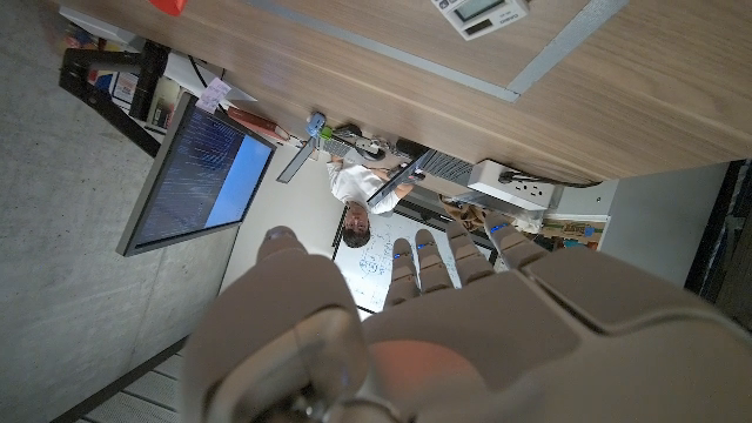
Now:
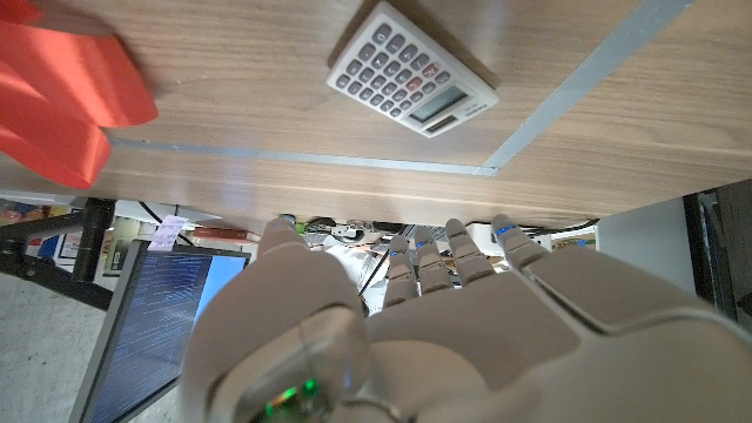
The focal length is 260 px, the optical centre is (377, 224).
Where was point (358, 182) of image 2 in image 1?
[395, 82]
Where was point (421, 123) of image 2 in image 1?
[462, 22]
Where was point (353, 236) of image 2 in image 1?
[374, 153]
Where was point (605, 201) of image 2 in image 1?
[608, 161]
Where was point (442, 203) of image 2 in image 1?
[465, 128]
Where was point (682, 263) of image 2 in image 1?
[677, 275]
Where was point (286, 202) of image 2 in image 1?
[321, 89]
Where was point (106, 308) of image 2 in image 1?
[153, 157]
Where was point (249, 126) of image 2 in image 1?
out of view
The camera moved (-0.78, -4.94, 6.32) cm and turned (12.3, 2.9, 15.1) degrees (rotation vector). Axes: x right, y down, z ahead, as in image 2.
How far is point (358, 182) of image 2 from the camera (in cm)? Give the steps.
Match in image 1: (395, 82)
Lens distortion: small, but non-square pixels can throw off triangulation
Depth: about 31.7 cm
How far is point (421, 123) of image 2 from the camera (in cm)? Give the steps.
Match in image 1: (462, 22)
Lens distortion: small, but non-square pixels can throw off triangulation
Depth: about 17.4 cm
